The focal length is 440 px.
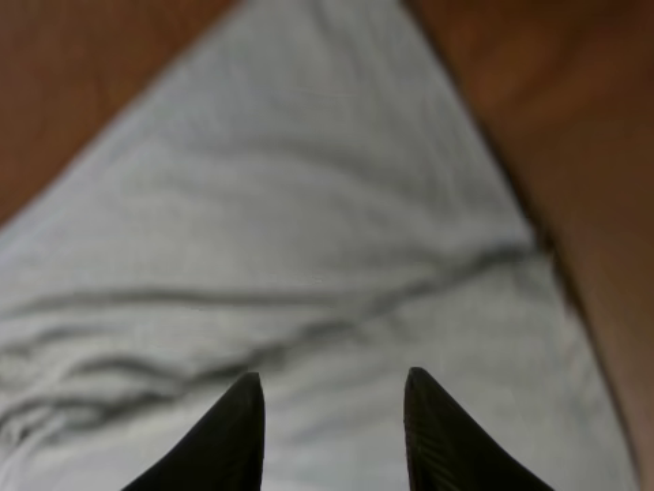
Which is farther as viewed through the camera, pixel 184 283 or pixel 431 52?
pixel 184 283

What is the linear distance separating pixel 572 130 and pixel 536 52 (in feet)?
0.110

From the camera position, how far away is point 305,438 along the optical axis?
278 millimetres

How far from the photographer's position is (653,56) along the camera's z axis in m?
0.156

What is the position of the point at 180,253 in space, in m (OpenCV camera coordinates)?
(-0.086, 0.004, 0.262)

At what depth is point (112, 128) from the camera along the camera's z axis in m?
0.249

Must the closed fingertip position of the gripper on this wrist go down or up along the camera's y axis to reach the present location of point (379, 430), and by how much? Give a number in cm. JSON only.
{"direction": "down", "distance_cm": 7.2}

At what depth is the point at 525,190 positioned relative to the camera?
0.185 meters

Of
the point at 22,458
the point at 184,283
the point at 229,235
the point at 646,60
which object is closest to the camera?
the point at 646,60

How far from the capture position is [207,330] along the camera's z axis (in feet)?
0.905

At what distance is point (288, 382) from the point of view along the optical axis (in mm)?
267

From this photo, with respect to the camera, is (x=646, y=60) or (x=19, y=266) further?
(x=19, y=266)

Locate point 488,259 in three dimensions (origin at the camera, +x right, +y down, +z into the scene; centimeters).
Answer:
(7.4, 0.7, 20.1)

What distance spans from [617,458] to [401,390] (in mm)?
108

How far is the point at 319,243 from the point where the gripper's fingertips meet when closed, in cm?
13.8

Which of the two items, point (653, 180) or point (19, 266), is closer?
point (653, 180)

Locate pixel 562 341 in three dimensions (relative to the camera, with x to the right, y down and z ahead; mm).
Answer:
(108, 44, 202)

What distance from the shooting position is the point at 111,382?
12.88 inches

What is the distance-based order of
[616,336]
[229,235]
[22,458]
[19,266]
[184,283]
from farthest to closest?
[22,458], [19,266], [184,283], [229,235], [616,336]

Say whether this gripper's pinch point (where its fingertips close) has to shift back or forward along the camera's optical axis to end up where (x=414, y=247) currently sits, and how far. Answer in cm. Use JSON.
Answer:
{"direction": "forward", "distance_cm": 11.6}

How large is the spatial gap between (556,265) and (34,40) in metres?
0.297

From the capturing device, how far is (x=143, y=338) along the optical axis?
0.978 feet

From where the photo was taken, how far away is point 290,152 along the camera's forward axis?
0.216 meters

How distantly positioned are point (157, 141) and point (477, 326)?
0.193m

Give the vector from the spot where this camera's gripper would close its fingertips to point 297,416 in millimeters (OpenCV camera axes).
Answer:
(-19, 71, 179)

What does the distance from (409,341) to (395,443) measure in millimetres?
70

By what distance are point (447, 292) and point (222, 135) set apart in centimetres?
13.7
